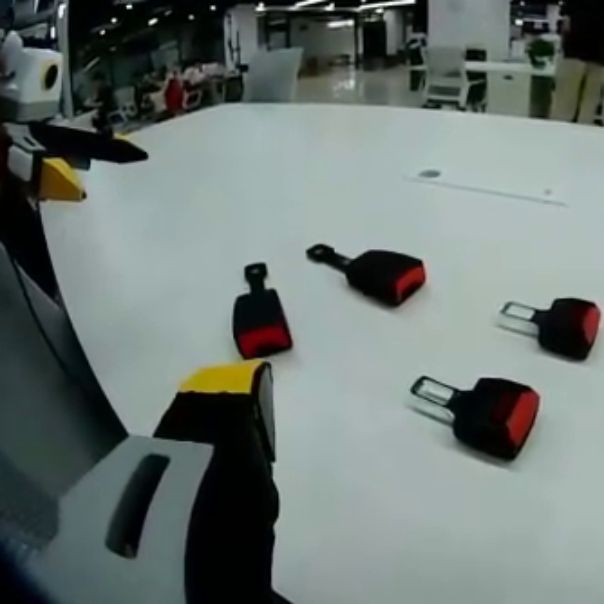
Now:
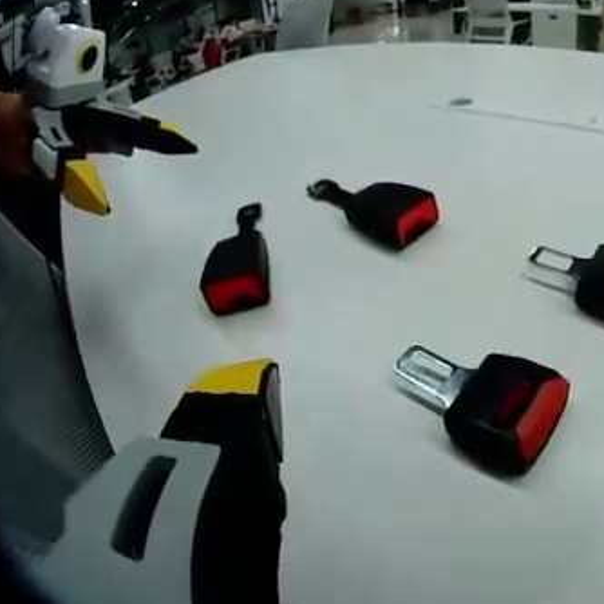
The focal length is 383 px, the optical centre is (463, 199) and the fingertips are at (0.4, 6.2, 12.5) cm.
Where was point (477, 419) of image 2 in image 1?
[478, 420]
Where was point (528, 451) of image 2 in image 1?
[516, 440]
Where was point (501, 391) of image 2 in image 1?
[495, 395]
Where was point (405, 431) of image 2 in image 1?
[421, 438]
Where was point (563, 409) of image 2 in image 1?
[536, 415]
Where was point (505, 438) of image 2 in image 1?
[499, 430]
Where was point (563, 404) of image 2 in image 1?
[536, 411]
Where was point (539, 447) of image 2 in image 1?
[522, 440]
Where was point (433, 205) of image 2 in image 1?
[422, 269]
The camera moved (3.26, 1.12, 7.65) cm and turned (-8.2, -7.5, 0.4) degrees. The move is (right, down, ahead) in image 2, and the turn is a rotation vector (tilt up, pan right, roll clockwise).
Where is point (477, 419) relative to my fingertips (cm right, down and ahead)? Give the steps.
In image 1: (478, 420)
Lens distortion: too large to triangulate
Estimated depth ~ 14.7 cm
Right of the camera ~ 0.6 cm
Down from the camera ~ 9.6 cm
From the fingertips = (right, down, depth) - fingertips = (0.6, 9.6, 14.7) - (0.4, 6.2, 12.5) = (0.2, 3.4, 2.2) cm
Between the fingers? no
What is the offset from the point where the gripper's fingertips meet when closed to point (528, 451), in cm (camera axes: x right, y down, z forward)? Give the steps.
In image 1: (516, 440)
Lens distortion: too large to triangulate
Estimated depth ~ 13.6 cm
Right of the camera ~ 2.8 cm
Down from the camera ~ 10.8 cm
From the fingertips = (right, down, depth) - fingertips = (2.8, 10.8, 13.6) - (0.4, 6.2, 12.5) = (2.4, 4.6, 1.1) cm
Between the fingers? no
